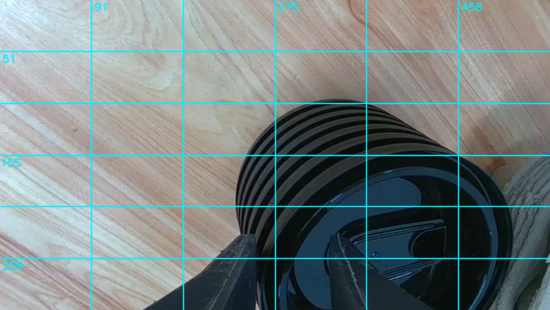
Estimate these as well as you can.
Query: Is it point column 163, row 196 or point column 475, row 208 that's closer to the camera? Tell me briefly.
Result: Point column 475, row 208, by the look of it.
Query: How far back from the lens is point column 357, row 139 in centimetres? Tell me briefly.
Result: That's 15.4 centimeters.
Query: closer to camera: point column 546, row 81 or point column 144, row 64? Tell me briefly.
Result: The closer one is point column 144, row 64.
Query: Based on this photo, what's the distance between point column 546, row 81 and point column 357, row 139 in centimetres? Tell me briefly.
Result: The distance is about 15.4 centimeters.
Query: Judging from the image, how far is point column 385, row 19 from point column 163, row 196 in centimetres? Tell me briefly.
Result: 13.2 centimeters or so.
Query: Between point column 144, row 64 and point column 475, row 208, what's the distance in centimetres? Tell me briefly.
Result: They're about 14.3 centimeters apart.
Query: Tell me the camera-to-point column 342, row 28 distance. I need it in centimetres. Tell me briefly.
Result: The camera is 21.8 centimeters from point column 342, row 28.
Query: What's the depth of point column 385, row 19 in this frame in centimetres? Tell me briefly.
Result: It's roughly 22.2 centimeters from the lens.
